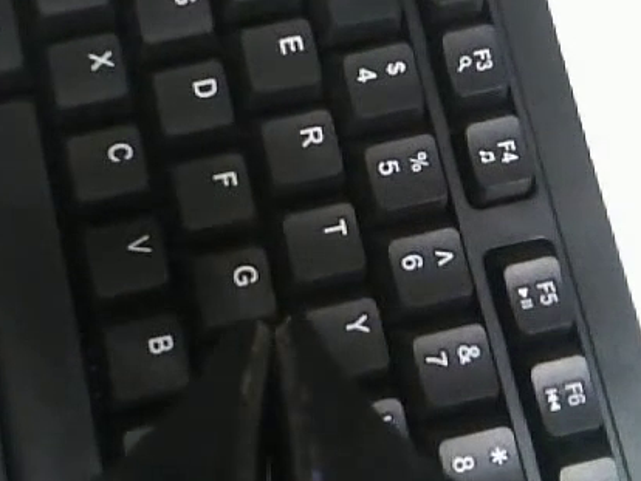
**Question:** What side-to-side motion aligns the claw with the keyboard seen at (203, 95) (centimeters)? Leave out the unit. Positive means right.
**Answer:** -1.3

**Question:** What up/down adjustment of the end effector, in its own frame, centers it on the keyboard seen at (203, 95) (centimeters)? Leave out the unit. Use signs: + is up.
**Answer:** 4.1

